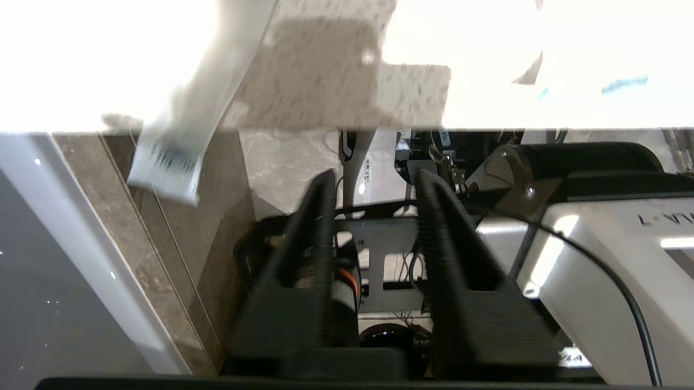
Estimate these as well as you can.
7 cm — is point (176,56) closer than that to the camera?
No.
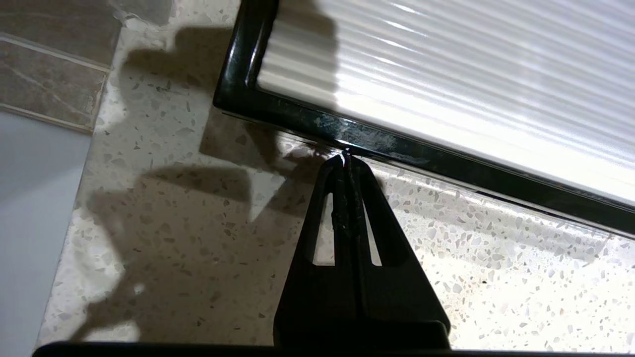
33 cm — is point (576,161) closer than that to the camera?
Yes.
